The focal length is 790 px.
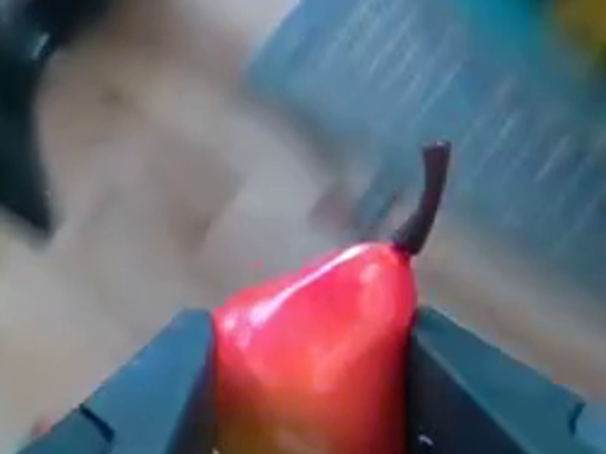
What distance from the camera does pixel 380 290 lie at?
10.3 centimetres

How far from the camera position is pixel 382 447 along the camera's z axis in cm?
10.0

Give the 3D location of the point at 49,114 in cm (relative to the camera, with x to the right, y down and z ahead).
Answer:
(-15.4, -6.8, 46.3)

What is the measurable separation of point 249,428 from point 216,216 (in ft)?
1.012

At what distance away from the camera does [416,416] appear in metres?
0.095

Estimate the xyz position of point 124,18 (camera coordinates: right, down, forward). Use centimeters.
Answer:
(-11.0, -12.8, 46.9)

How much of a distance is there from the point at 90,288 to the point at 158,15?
169 mm

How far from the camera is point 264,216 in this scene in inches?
15.51

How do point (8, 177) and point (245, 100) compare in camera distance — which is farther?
point (245, 100)

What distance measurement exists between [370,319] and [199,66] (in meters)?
0.360

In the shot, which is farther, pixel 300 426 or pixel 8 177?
pixel 8 177

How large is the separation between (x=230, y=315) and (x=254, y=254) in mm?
284

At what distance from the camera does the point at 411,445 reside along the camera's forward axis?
0.319 ft

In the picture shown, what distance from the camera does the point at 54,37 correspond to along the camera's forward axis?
0.474 meters

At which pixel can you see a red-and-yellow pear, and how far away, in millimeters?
[315, 385], 97 millimeters

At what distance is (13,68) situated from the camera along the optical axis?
0.295 m

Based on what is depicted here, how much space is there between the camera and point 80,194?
0.435 m

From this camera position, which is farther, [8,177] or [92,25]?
[92,25]
